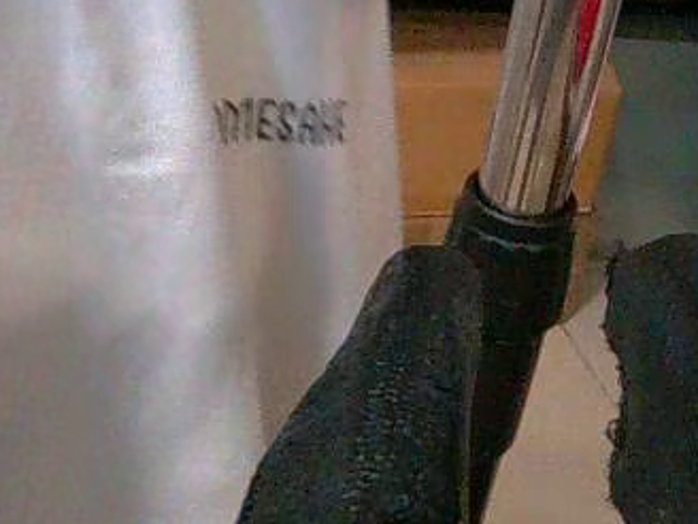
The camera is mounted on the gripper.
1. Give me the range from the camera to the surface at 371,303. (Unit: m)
0.085m.
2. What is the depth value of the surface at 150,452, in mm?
357mm.
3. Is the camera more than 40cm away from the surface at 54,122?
Nope.
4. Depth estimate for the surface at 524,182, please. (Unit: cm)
20.2cm.
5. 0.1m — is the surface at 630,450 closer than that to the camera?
Yep.
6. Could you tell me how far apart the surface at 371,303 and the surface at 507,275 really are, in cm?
13.5cm.
